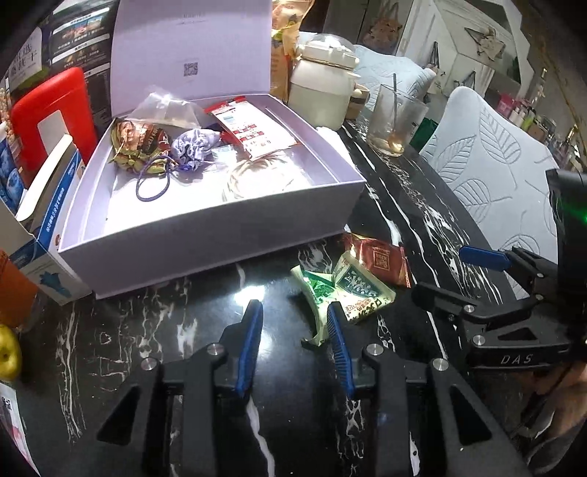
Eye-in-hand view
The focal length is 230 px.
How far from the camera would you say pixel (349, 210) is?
Somewhere near 0.179 meters.
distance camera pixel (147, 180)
Pixel (147, 180) sits about 0.197 meters away.
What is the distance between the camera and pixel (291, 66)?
Estimated at 0.250 meters.
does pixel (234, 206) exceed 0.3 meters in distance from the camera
No
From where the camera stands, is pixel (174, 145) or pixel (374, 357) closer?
pixel (374, 357)
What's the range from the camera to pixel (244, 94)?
Approximately 0.251 meters.
